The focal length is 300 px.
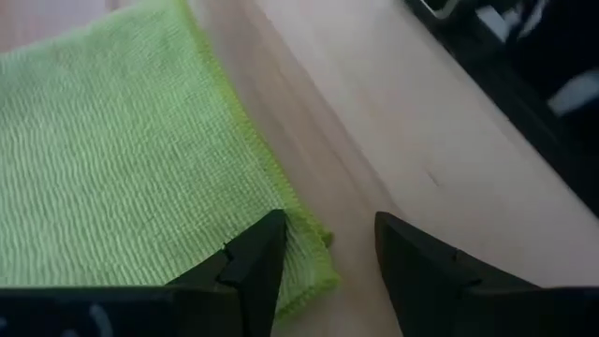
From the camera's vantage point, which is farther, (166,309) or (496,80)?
(496,80)

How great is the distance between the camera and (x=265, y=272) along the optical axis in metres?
0.07

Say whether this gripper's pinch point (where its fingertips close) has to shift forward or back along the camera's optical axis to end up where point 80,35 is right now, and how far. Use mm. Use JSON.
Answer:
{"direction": "forward", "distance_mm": 23}

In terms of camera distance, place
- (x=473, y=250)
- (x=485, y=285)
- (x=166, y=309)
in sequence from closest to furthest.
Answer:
(x=166, y=309)
(x=485, y=285)
(x=473, y=250)

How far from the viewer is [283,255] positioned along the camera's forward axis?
3.85 inches

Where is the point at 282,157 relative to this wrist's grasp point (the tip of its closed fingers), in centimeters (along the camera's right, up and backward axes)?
(-1.7, 2.4, -0.1)

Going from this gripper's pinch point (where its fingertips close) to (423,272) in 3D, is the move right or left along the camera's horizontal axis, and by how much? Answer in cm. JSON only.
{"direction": "right", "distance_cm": 1.8}

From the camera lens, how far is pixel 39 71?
0.413ft

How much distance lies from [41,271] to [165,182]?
47 millimetres

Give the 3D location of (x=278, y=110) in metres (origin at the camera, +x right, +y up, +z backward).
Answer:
(-0.009, 0.024, -0.118)

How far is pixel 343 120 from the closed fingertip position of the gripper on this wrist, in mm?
40

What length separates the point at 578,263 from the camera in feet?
0.32

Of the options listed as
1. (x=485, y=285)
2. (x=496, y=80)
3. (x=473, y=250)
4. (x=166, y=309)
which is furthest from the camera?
(x=496, y=80)

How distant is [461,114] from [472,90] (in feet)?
0.04

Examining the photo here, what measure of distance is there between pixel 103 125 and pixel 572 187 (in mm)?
174

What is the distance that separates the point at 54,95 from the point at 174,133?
0.180 ft

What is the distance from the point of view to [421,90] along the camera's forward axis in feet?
0.40

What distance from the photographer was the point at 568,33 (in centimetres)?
12.3

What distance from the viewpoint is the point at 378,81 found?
123 millimetres

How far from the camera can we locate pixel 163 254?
100 millimetres

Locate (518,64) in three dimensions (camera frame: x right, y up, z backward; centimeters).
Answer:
(8.8, 4.4, -12.3)

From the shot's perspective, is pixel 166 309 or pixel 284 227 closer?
pixel 166 309

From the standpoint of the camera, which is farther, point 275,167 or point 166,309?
point 275,167

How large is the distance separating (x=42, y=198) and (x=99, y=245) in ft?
0.10

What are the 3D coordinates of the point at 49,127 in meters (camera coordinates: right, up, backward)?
(-0.099, 0.017, -0.117)

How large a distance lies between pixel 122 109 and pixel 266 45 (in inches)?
2.53

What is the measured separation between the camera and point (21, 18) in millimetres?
138
